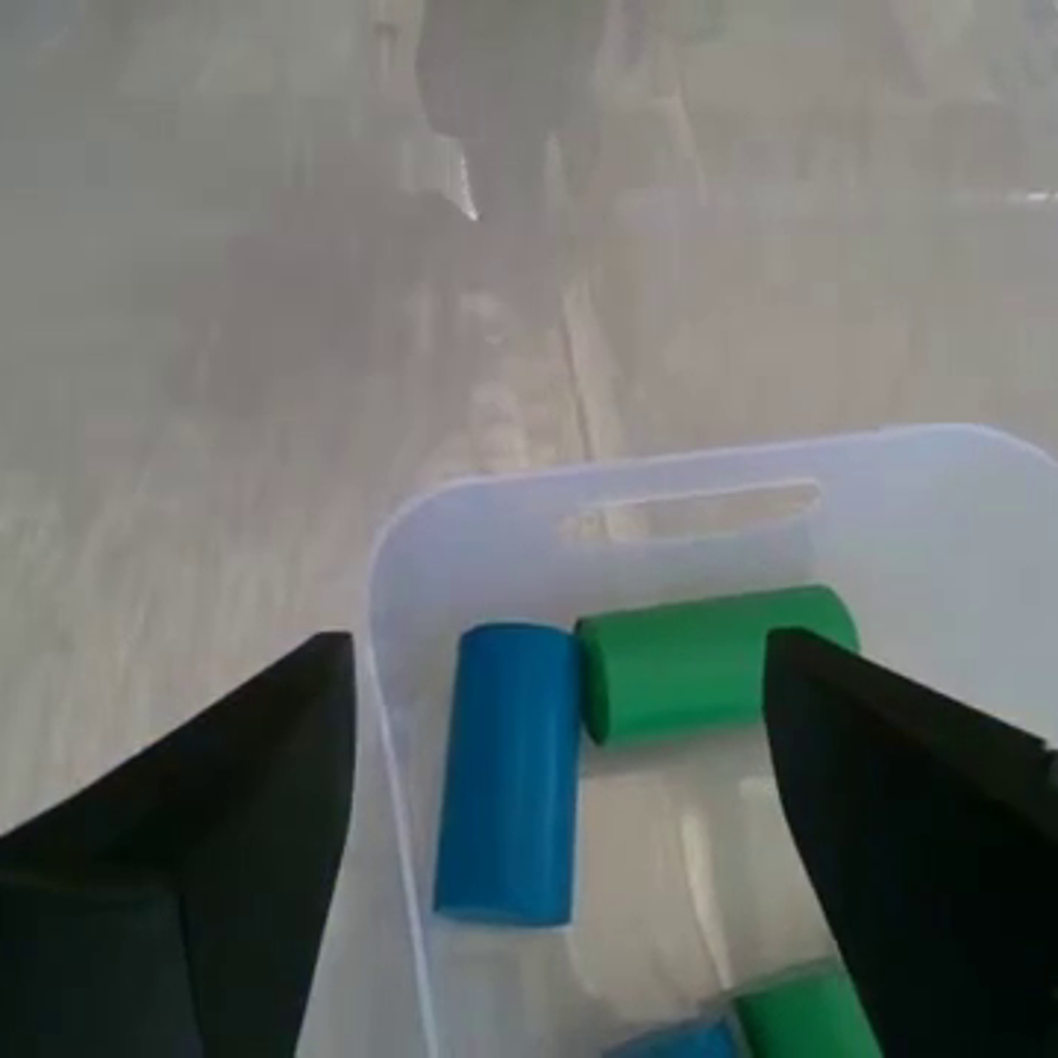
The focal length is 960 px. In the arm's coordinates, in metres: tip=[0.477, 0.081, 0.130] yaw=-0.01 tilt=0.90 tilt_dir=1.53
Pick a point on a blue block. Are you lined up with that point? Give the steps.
Blue block: pixel (509, 789)
Going straight down, the gripper lands at: (494, 866)
Error right in the picture ≈ 0.003 m
Error up in the picture ≈ 0.015 m
Picture right, in the arm's axes = (cos(yaw), sin(yaw)) = (cos(-0.01), sin(-0.01)) = (1.000, -0.010)
Picture up, in the arm's axes = (-sin(yaw), cos(yaw)) = (0.010, 1.000)
Move = error right × picture right + error up × picture up = 0.003 × (1.000, -0.010) + 0.015 × (0.010, 1.000) = (0.003, 0.015) m
Goal = tip + move = (0.477, 0.081) + (0.003, 0.015) = (0.480, 0.096) m
Length of the move = √(0.003² + 0.015²) = 0.015 m
Lined up (within 0.02 m)? 0.015 < 0.02, so yes
